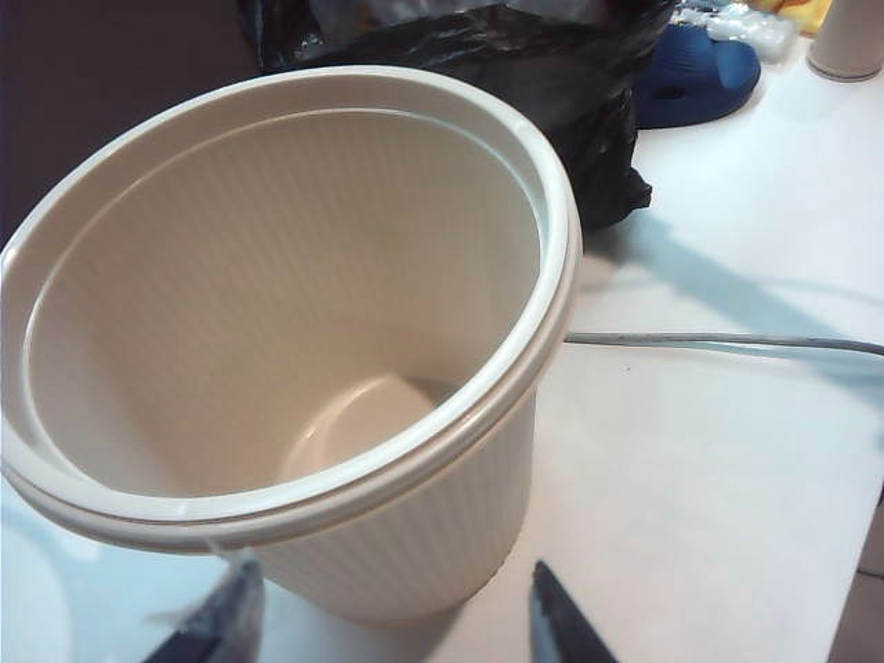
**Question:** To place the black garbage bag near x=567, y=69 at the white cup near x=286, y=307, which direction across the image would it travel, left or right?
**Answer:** Left

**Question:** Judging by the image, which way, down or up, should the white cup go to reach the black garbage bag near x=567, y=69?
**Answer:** Up

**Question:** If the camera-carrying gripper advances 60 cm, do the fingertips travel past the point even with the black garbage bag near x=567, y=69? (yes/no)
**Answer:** Yes

